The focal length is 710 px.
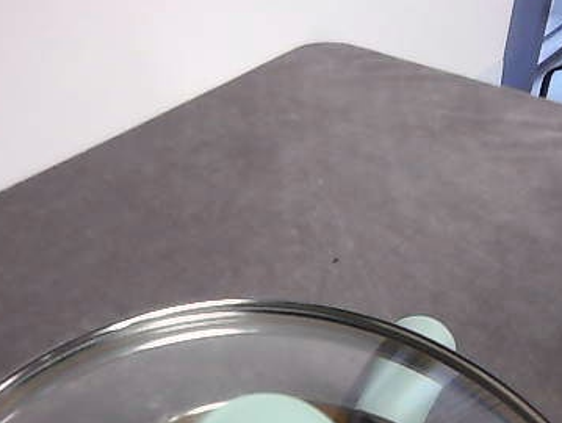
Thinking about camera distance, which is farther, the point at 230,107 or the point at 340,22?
the point at 340,22

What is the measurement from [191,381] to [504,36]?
143.0cm

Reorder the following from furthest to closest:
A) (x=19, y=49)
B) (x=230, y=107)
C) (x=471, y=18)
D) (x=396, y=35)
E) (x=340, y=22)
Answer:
(x=471, y=18)
(x=396, y=35)
(x=340, y=22)
(x=230, y=107)
(x=19, y=49)

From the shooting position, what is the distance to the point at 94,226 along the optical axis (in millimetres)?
591

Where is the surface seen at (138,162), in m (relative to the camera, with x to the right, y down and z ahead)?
(-0.135, -0.047, 0.679)

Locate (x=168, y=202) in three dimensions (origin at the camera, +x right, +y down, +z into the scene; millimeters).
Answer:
(-99, -7, 623)

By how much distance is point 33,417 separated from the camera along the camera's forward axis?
0.165m

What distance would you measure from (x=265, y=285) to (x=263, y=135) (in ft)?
0.777

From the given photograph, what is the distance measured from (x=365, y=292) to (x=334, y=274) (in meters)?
0.030

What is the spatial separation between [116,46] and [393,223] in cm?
31.4

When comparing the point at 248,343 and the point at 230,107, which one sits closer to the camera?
the point at 248,343

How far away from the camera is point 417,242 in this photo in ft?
1.901

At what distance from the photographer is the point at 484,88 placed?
0.818m

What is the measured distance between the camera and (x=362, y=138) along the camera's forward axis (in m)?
0.724

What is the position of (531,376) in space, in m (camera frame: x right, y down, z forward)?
(0.162, 0.107, 0.457)

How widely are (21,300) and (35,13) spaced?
0.822 feet

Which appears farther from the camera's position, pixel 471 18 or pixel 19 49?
pixel 471 18

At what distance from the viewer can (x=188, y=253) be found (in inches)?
22.15

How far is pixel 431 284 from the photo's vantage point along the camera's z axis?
53.5 centimetres

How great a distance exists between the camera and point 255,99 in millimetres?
797

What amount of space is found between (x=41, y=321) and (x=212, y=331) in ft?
1.126

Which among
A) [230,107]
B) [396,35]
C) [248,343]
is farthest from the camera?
[396,35]

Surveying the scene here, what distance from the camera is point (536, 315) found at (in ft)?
1.660
